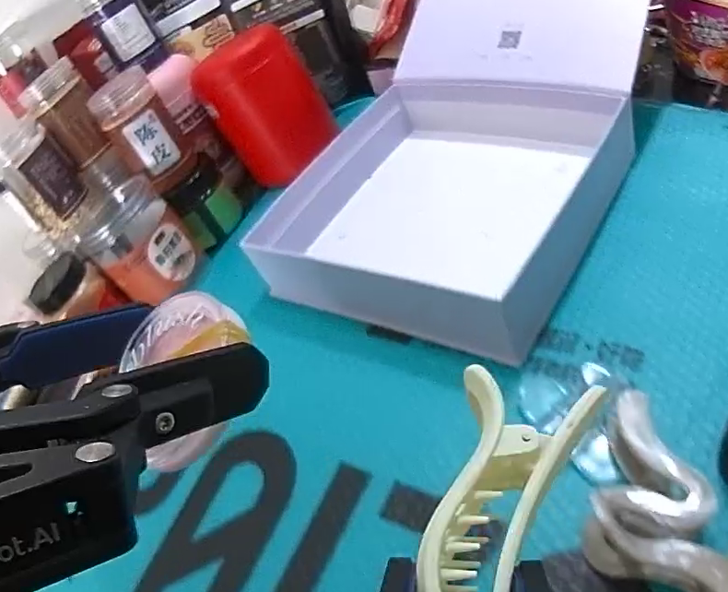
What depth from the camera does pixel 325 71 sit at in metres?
0.59

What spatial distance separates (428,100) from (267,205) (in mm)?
187

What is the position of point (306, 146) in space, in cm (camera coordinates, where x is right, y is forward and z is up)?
(-6.1, 55.8, 15.1)

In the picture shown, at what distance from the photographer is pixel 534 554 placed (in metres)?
0.25

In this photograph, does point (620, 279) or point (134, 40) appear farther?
point (134, 40)

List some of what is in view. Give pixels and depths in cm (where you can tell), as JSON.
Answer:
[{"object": "silver wavy clip", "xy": [653, 526], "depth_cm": 20.5}, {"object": "cream hair clip", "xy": [478, 554]}]

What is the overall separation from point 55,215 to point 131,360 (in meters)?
0.39

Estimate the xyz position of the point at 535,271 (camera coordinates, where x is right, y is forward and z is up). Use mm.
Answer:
(97, 315, 16)

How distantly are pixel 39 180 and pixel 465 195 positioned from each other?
0.38m

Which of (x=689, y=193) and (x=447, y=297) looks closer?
(x=447, y=297)

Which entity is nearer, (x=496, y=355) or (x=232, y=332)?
(x=232, y=332)

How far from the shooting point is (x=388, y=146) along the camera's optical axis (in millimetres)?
529

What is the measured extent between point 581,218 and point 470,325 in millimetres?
109

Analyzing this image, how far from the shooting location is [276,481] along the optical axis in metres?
0.34

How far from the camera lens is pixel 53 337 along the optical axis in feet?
0.53

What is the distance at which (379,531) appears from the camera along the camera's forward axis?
0.29 m

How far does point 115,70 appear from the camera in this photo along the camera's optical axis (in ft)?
1.84

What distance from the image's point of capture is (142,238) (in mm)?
470
